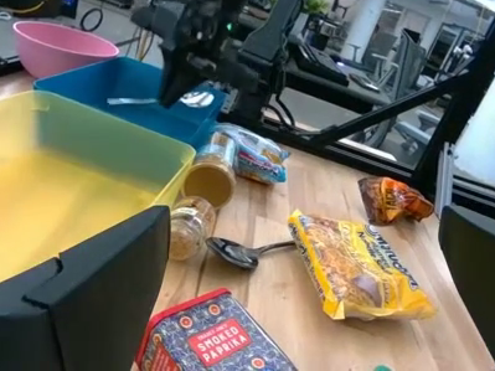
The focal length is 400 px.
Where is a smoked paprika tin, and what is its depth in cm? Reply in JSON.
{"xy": [206, 335], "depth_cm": 24.3}
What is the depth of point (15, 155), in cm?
41.1
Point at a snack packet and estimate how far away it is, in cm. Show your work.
Pixel: (393, 201)
Edge pixels: (363, 203), (421, 195)
Apparent size = √((421 − 363)² + (203 − 195)²) = 59 px
True size ≈ 9.5 cm
Depth = focal length × true size / apparent size = 400 × 9.5 / 59 = 64.4 cm
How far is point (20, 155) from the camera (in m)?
0.417
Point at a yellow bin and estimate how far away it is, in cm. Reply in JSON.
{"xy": [10, 178], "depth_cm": 38.2}
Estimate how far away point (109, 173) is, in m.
0.455
